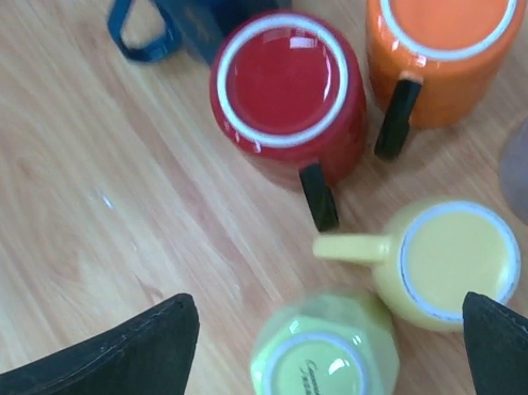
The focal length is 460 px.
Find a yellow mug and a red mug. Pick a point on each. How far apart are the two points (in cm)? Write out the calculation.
Yellow mug: at (443, 255), depth ≈ 21.3 cm
Red mug: at (285, 85), depth ≈ 24.1 cm
Gap across the image ≈ 11.7 cm
Depth gap = 24.1 - 21.3 = 2.8 cm
Straight-line distance = sqrt(gap across the image^2 + depth gap^2) = sqrt(11.7^2 + 2.8^2) = 12.0 cm
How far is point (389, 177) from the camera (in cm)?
31.8
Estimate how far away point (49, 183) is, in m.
0.340
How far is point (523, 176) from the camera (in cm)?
27.0
